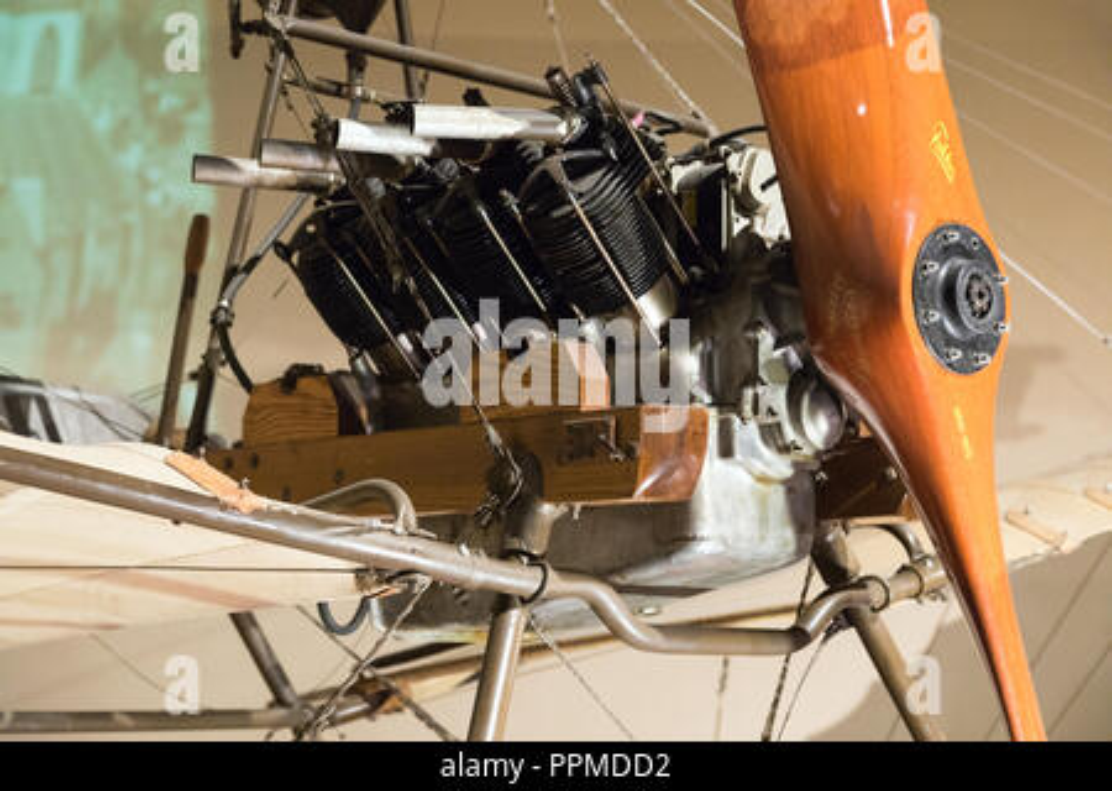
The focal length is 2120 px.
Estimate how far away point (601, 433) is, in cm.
314.6
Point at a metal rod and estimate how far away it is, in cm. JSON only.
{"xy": [446, 65], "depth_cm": 359.8}
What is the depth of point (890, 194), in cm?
304.4
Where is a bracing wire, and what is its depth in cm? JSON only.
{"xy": [579, 678], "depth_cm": 321.9}
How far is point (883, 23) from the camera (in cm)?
302.5
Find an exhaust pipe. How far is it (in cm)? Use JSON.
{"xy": [488, 124], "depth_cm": 313.2}
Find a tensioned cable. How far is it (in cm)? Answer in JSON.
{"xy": [389, 685], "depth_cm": 413.9}
